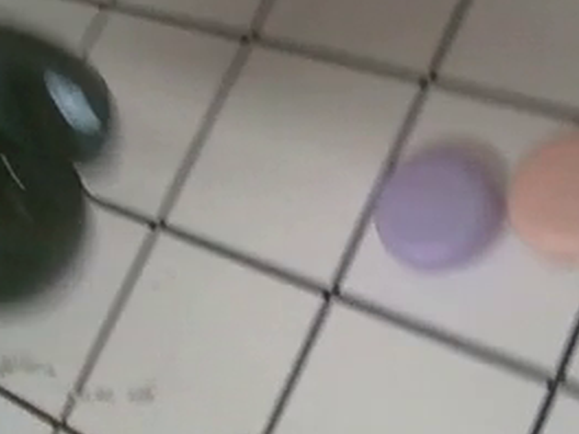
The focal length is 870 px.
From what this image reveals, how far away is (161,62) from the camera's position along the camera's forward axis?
449mm

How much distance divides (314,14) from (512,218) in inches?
6.07

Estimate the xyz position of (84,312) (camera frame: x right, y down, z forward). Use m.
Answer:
(-0.094, 0.045, 0.413)

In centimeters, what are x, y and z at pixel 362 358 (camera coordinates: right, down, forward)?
(2.9, 5.6, 33.8)

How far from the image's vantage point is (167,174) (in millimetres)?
419

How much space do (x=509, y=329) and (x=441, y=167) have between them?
0.220 ft

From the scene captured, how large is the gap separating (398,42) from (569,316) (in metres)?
0.148

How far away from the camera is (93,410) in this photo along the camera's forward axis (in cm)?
39.1

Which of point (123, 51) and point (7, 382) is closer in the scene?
point (7, 382)

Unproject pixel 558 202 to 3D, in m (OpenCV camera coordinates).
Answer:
(0.096, -0.005, 0.302)

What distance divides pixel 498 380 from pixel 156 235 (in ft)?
0.582

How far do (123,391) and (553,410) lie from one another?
18.9 centimetres

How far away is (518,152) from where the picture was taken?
1.110 feet

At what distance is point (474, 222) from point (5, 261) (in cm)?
20.2

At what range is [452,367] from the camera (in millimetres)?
319

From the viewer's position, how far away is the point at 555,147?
31.2 centimetres

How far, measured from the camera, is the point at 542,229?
30.3 cm

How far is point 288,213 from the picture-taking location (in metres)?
0.380

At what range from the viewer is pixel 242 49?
0.427 metres
